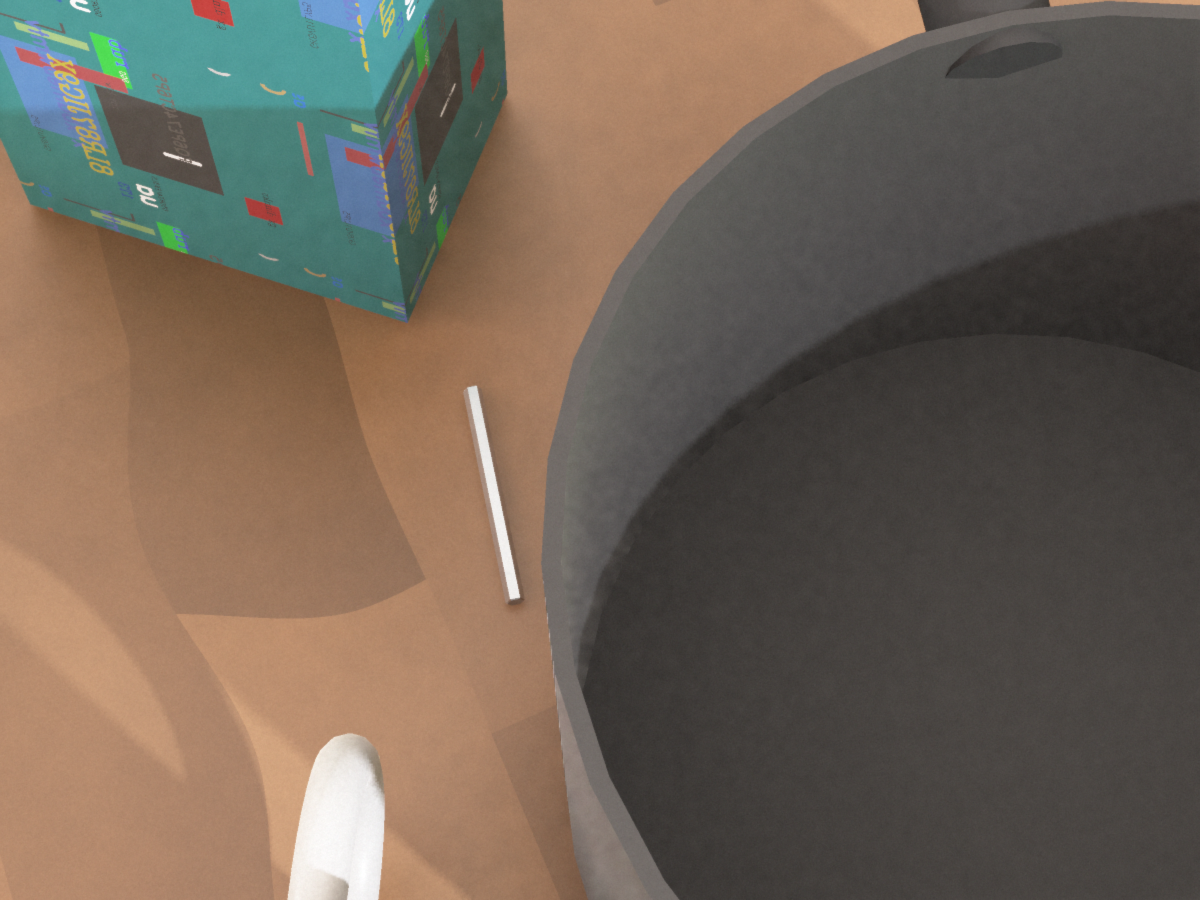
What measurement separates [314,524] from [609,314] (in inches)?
5.14

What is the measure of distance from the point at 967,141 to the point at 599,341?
9.7 centimetres

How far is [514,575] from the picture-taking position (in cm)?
43.3

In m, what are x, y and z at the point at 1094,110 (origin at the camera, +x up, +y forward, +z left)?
(0.062, 0.382, -0.090)

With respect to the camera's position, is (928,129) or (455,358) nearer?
(928,129)

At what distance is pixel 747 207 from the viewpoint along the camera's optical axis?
365 mm

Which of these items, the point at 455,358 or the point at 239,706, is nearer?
the point at 239,706

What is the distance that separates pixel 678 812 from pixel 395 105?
0.15 m

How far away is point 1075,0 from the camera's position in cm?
50.0

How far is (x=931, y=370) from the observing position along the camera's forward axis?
1.488 feet

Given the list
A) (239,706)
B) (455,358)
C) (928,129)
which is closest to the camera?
(928,129)

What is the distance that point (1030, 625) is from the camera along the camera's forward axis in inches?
16.90

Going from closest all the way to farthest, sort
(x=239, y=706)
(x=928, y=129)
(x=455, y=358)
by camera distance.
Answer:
(x=928, y=129), (x=239, y=706), (x=455, y=358)

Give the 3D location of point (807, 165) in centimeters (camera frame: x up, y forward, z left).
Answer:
(5.0, 36.8, -3.7)

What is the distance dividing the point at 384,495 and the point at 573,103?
0.351ft

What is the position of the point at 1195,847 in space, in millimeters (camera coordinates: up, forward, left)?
(-78, 410, -117)

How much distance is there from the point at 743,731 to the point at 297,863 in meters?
0.11

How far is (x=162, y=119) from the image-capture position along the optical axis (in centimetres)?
41.5

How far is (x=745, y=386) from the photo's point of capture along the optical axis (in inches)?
17.05

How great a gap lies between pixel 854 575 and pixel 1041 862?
6.9 cm

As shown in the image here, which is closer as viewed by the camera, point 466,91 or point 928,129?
point 928,129

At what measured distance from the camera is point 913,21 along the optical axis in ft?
1.63

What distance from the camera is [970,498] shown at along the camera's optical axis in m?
0.44
